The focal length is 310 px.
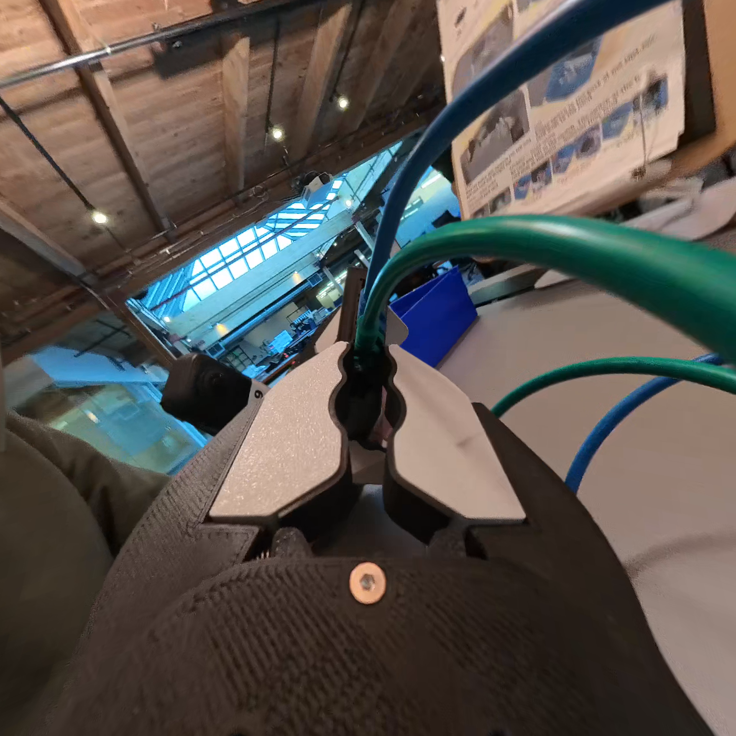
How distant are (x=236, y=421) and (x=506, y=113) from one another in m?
0.550

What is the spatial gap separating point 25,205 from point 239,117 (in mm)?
2328

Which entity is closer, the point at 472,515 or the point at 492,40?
the point at 472,515

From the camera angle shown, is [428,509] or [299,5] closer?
[428,509]

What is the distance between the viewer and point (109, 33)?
7.505ft

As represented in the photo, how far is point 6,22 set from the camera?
75.58 inches

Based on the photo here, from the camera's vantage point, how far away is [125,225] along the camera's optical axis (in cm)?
420.0

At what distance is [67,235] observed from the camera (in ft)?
12.179

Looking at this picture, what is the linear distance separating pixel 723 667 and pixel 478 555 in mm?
126

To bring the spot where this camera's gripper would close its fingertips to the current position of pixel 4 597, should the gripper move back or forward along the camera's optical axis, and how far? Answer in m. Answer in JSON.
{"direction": "forward", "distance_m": 0.063}

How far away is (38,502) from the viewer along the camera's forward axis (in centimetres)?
25.8

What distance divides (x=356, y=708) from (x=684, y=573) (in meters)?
0.168

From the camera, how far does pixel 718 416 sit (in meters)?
0.172

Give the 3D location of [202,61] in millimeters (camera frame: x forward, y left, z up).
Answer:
(2941, 1572, 2915)

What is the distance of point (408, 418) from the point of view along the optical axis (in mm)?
89

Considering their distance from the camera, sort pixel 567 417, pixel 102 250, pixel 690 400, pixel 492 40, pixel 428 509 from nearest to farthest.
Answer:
pixel 428 509 → pixel 690 400 → pixel 567 417 → pixel 492 40 → pixel 102 250

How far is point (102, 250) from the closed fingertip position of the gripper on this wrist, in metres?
5.842

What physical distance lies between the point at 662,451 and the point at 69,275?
594.5cm

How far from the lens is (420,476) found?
0.072 m

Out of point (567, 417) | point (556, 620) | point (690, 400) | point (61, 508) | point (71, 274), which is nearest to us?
point (556, 620)

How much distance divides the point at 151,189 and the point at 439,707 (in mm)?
4815

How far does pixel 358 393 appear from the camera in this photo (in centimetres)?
14.7

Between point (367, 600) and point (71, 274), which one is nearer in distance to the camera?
point (367, 600)

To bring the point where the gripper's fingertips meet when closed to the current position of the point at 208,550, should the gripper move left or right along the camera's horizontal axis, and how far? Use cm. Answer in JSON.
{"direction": "left", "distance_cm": 3.0}

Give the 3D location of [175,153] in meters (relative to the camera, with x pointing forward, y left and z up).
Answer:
(3.695, 2.305, 2.571)

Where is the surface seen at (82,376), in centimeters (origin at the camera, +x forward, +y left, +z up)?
(497.2, 458.9, -13.3)

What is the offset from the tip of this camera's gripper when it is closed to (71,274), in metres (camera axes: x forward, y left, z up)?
(3.702, 3.699, 1.160)
